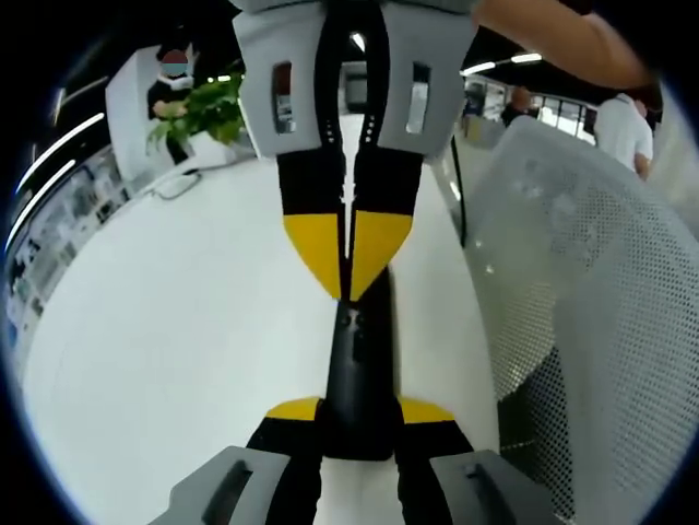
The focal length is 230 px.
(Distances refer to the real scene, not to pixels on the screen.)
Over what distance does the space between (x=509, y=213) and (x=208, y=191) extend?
53.4cm

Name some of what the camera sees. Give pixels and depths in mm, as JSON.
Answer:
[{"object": "slim black remote control", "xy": [358, 373], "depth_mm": 125}, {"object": "white table", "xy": [186, 338], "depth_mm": 153}, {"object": "green plant", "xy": [208, 111], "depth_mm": 358}]

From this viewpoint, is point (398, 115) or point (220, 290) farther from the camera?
point (220, 290)

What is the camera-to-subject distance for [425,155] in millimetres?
69

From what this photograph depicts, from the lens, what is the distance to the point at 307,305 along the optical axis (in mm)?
177

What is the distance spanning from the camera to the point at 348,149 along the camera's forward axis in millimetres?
487

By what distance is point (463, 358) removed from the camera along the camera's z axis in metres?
0.14

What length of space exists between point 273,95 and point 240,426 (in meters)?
0.17

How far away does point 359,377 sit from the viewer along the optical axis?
4.85 inches

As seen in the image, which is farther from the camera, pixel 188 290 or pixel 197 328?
pixel 188 290

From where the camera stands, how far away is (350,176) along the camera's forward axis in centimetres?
35.7

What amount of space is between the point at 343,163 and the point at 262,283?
0.497ft

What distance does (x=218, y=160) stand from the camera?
514 millimetres

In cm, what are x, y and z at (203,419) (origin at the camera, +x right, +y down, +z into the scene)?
(-10.7, 9.2, 10.9)

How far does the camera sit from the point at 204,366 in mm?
137

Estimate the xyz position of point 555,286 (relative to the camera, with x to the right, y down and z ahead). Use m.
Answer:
(0.171, 0.003, 0.152)

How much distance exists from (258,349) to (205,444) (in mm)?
83

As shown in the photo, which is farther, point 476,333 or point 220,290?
point 220,290
